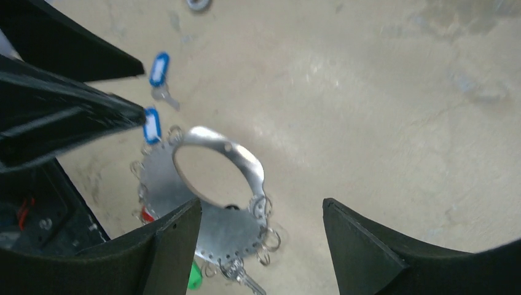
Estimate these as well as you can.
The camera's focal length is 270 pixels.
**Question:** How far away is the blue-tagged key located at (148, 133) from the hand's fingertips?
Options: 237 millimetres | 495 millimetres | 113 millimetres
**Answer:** 237 millimetres

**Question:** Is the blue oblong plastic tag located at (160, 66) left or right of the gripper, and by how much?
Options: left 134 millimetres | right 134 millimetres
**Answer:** left 134 millimetres

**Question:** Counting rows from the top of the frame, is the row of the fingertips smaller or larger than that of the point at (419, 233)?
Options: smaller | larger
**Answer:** smaller

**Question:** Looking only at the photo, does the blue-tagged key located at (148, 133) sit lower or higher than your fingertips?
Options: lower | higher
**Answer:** higher

